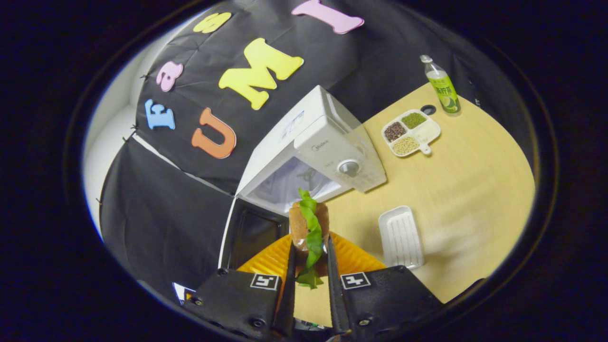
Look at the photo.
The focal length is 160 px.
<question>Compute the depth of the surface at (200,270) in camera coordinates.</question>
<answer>Approximately 74.2 cm</answer>
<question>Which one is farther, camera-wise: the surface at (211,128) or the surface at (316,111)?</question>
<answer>The surface at (211,128)</answer>
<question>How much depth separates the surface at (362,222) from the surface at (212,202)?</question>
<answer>Approximately 47.3 cm</answer>
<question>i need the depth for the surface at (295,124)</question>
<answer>Approximately 32.3 cm</answer>
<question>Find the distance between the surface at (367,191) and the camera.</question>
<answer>Approximately 39.9 cm</answer>
